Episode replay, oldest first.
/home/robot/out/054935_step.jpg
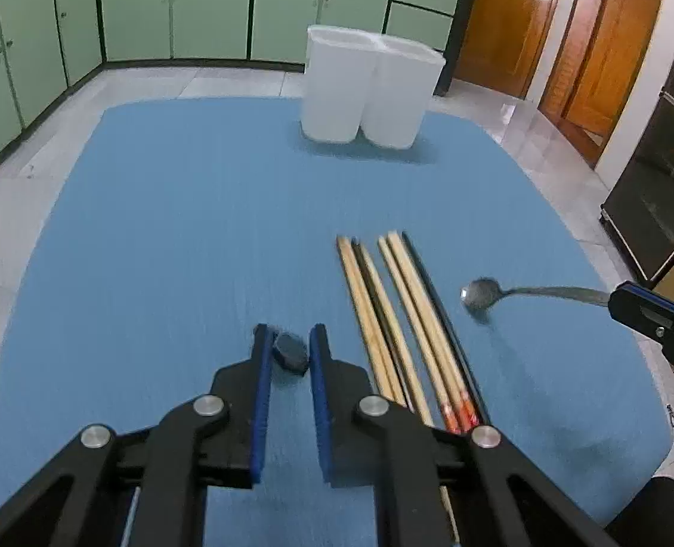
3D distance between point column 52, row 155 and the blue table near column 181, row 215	1309 millimeters
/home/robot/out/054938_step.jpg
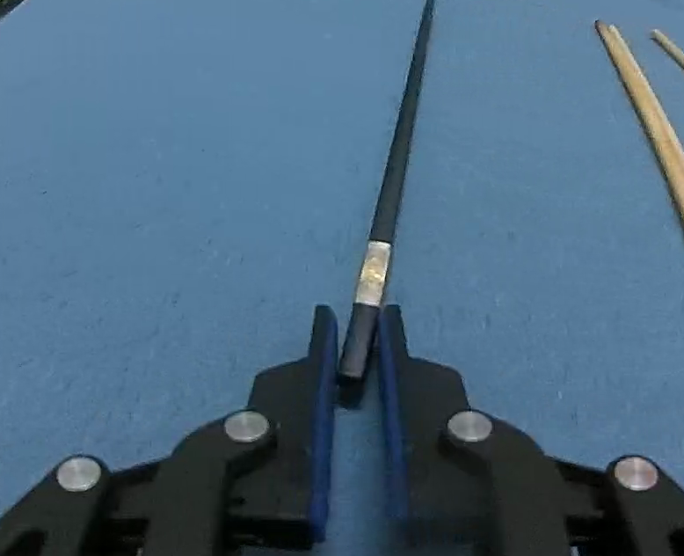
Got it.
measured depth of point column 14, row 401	112 millimeters
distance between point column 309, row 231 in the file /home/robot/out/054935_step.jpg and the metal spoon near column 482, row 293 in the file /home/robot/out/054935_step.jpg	154 millimeters
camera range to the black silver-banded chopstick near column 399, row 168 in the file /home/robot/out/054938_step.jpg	165 millimeters
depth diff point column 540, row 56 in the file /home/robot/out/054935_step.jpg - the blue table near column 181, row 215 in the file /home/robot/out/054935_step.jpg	1922 millimeters
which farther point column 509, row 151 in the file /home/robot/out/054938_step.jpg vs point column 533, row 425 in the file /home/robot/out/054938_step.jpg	point column 509, row 151 in the file /home/robot/out/054938_step.jpg
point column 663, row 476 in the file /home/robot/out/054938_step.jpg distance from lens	67 millimeters
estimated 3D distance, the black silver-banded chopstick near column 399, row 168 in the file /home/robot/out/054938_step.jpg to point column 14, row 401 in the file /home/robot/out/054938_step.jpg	129 millimeters
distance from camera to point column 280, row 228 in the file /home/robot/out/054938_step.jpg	152 millimeters
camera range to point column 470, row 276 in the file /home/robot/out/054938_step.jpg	145 millimeters
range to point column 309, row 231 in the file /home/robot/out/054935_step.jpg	307 millimeters
